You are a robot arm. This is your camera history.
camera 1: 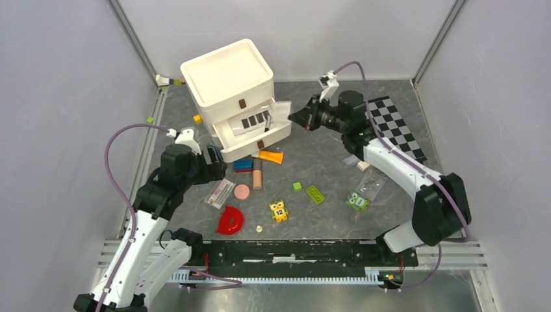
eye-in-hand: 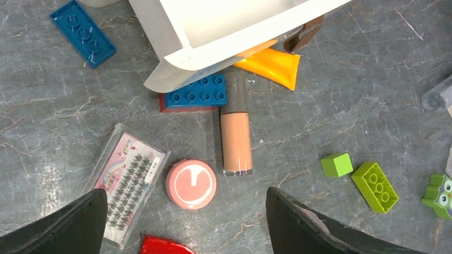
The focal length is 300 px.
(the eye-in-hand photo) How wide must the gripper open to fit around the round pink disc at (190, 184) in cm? approx. 5.7 centimetres
